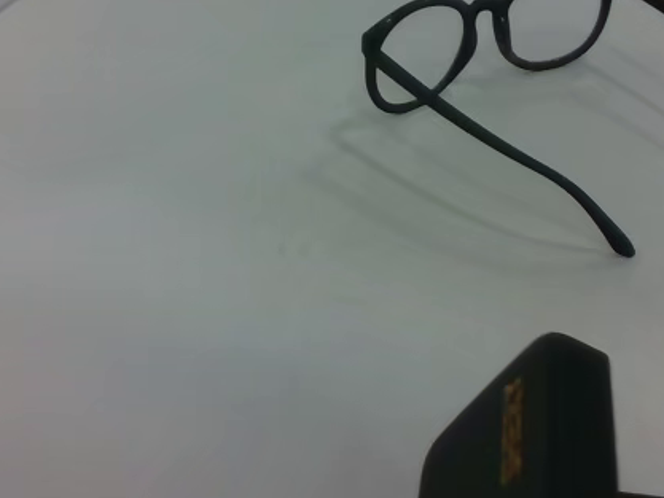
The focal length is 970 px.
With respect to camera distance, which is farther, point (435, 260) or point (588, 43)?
point (588, 43)

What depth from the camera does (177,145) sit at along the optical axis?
17.64 inches

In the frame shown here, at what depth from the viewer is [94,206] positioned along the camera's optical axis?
16.29 inches

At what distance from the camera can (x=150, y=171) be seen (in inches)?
17.04

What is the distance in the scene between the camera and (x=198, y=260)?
385mm

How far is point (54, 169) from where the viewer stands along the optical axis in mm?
435

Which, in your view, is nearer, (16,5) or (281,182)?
(281,182)

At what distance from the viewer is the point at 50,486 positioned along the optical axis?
30.4 centimetres

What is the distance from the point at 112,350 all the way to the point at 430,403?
0.115 m

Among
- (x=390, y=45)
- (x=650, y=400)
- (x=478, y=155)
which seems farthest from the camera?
(x=390, y=45)

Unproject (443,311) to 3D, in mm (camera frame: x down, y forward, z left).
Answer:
(23, 360, -41)

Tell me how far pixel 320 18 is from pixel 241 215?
0.182 m

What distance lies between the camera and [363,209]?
40.8cm

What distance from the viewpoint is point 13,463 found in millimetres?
311

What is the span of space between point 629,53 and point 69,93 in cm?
28.8

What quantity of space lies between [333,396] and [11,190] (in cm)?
18.5

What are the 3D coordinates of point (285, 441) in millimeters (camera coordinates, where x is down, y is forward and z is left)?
(62, 315, 15)

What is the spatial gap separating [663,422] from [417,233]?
0.400ft

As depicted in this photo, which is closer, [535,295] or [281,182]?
[535,295]

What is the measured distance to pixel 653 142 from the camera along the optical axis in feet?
1.447

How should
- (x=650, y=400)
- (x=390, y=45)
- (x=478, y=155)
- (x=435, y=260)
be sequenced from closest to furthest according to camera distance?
(x=650, y=400) → (x=435, y=260) → (x=478, y=155) → (x=390, y=45)

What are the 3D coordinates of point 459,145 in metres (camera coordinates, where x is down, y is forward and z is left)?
(-0.047, 0.443, -0.058)

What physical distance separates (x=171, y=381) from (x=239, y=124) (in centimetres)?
16.3
